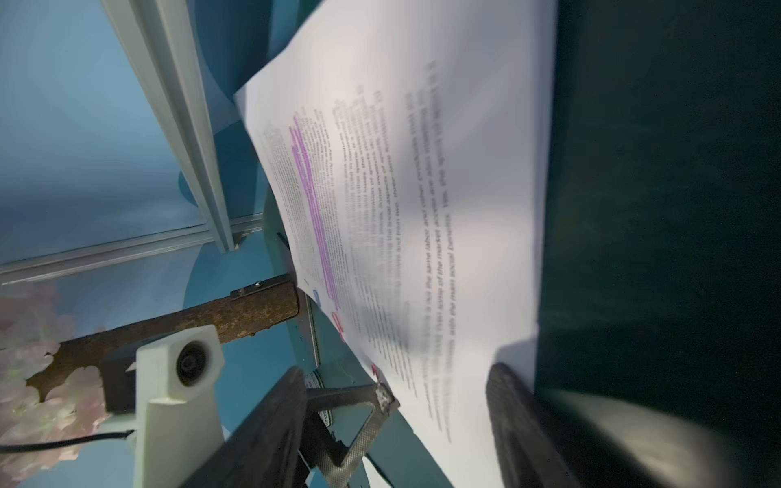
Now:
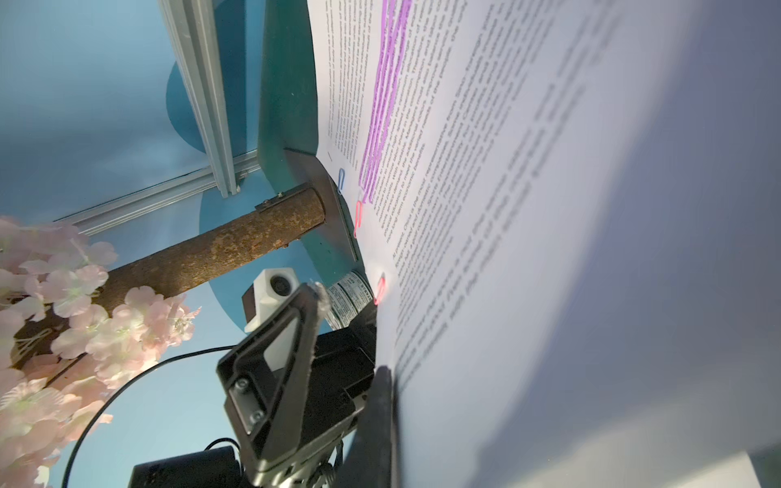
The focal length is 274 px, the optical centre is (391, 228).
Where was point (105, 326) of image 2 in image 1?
[31, 412]
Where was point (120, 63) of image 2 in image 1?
[140, 152]
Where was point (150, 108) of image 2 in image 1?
[163, 181]
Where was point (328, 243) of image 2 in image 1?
[301, 331]
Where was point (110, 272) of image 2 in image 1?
[64, 345]
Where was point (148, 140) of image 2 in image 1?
[157, 202]
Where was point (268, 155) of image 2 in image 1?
[267, 228]
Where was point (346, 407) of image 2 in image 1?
out of view
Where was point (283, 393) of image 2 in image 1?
out of view
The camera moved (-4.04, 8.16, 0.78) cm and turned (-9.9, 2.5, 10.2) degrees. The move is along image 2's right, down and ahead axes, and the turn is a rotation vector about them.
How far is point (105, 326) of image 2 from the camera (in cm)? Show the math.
In image 1: (31, 412)
Lens distortion: small, but non-square pixels can throw off triangulation
Estimated depth ≈ 25.2 cm
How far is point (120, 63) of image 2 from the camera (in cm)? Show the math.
In image 1: (140, 152)
Lens distortion: small, but non-square pixels can throw off triangulation
Estimated depth ≈ 29.5 cm
